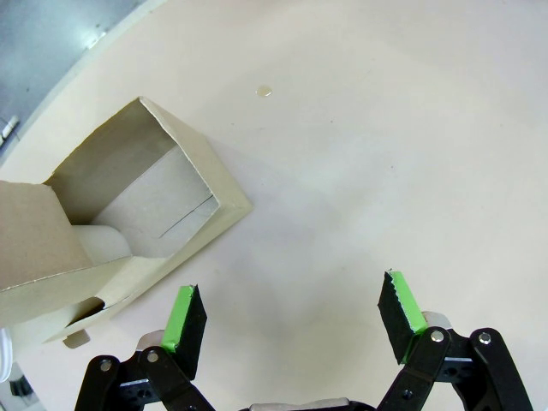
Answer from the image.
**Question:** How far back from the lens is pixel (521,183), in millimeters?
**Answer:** It's about 212 millimeters away.

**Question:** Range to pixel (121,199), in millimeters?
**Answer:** 265 millimeters.

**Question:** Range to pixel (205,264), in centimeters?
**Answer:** I'd say 25.0 centimeters.

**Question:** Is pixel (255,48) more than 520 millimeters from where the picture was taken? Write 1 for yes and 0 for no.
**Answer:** 0

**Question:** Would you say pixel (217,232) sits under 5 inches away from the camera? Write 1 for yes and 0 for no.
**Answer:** 0

